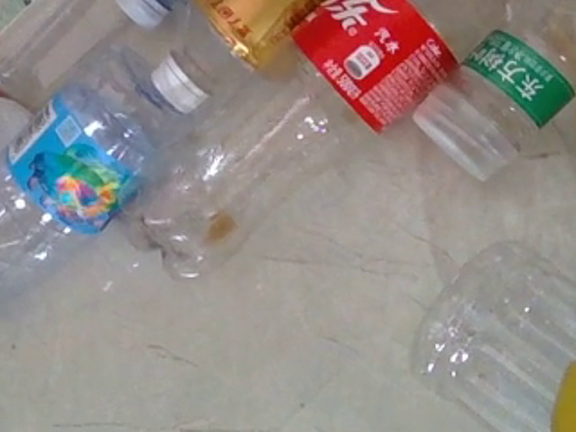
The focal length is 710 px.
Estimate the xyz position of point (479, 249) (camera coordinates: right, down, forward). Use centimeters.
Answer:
(7.9, 1.3, 31.2)

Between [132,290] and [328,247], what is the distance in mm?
117

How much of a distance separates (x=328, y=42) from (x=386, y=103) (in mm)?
35

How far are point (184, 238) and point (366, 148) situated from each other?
3.89 inches

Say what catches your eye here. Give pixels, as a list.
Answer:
- clear ribbed bottle [519,332]

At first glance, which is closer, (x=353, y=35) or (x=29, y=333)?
(x=353, y=35)

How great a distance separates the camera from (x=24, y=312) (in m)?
0.421

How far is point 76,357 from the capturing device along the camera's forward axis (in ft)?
1.293

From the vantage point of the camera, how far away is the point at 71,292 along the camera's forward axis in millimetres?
408

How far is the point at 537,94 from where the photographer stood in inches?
10.78

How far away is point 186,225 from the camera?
35.5 cm

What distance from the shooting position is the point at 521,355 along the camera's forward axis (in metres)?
0.295

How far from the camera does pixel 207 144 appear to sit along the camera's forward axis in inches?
14.29

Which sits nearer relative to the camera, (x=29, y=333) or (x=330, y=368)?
(x=330, y=368)

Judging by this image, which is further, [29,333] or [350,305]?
[29,333]

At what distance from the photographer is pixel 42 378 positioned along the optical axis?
0.402 meters

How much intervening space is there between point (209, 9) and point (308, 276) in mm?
135

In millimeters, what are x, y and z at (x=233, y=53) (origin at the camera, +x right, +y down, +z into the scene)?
(-26, -79, 336)
